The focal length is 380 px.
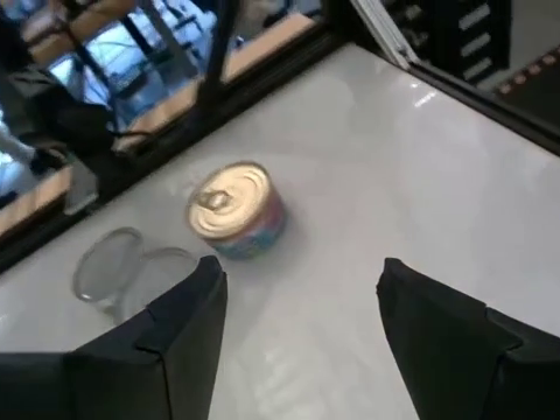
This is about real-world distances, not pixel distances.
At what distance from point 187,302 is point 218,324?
0.017 metres

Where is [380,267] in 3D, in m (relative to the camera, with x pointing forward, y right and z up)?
(0.283, 0.074, -0.043)

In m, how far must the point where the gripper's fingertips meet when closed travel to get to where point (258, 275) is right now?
0.219

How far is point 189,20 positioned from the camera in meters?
2.932

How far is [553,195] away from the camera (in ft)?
0.866

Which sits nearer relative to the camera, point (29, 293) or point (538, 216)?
point (538, 216)

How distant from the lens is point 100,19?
1507 mm

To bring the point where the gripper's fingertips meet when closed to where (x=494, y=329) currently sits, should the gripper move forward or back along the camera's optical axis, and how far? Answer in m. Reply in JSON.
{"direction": "back", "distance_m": 0.044}

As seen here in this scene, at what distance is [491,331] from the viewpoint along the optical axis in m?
0.065

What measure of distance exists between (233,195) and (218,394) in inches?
6.35

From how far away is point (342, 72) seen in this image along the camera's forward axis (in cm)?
46.4

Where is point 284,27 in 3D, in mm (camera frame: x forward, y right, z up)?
(589, 6, 284)

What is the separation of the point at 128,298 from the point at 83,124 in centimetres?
23.6

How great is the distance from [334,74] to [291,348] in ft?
1.107

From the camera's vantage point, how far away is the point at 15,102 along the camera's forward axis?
1.308 ft

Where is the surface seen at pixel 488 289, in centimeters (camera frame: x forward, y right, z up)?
(24.3, 13.2, -5.1)

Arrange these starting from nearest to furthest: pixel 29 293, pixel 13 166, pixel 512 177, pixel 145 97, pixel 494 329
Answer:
pixel 494 329, pixel 512 177, pixel 29 293, pixel 145 97, pixel 13 166

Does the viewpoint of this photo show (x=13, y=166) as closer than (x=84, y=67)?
No

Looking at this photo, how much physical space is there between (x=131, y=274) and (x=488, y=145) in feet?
1.073

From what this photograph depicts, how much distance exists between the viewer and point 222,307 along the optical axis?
0.094 m

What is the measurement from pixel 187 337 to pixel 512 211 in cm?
27.0

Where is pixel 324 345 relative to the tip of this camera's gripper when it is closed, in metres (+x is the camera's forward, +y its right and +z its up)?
(0.153, 0.025, -0.074)

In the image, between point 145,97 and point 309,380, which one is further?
point 145,97

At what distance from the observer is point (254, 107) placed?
0.497 m

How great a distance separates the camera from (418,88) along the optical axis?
1.282 feet

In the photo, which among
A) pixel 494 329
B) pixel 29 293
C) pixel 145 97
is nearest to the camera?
pixel 494 329

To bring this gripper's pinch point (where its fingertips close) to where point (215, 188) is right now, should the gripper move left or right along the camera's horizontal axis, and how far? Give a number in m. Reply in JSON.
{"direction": "left", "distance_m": 0.067}
